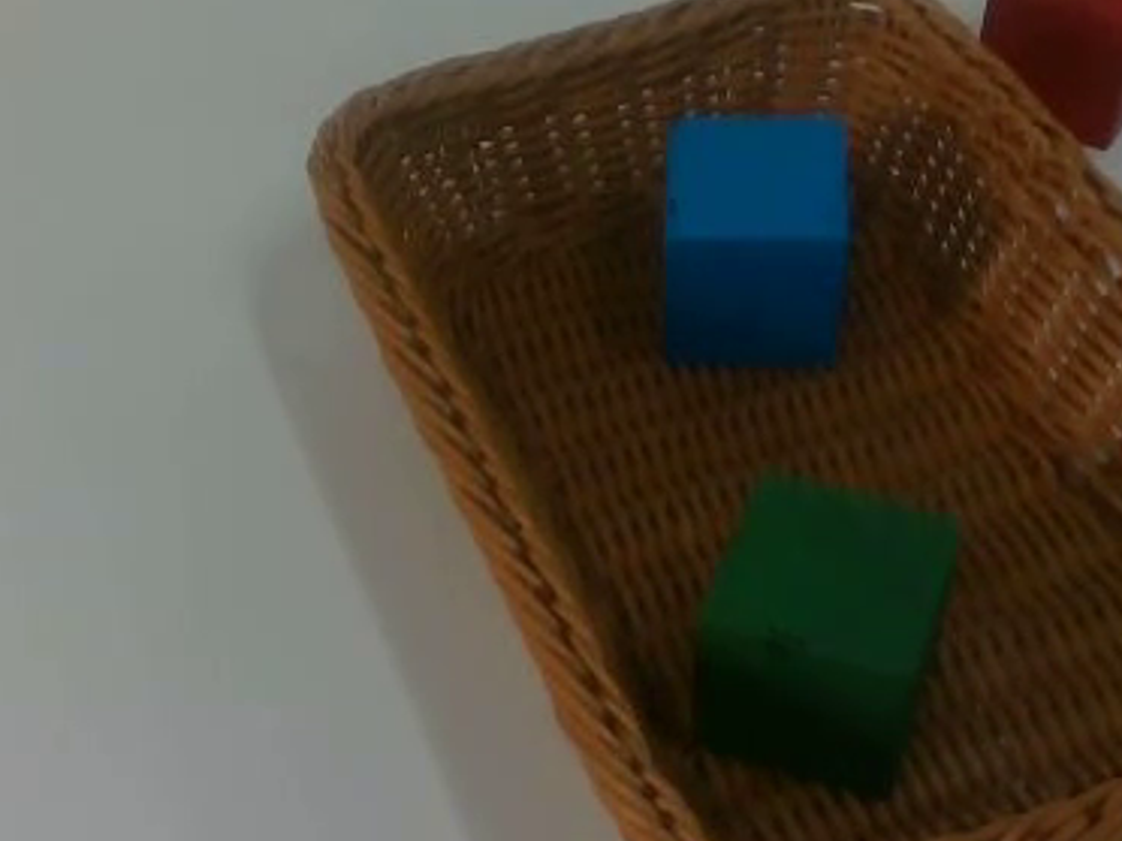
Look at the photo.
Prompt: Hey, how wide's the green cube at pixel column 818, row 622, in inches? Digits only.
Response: 2.0

